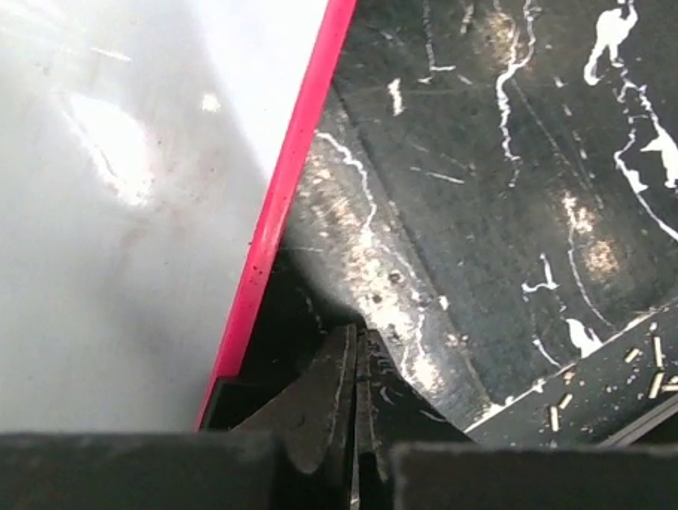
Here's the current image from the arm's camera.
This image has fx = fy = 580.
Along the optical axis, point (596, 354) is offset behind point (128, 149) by 0.037 m.
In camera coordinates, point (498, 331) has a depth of 0.158 m.
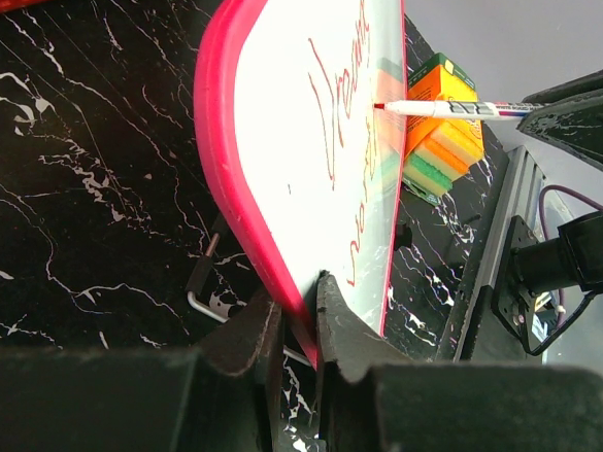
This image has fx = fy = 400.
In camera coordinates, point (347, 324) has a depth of 0.099 m.
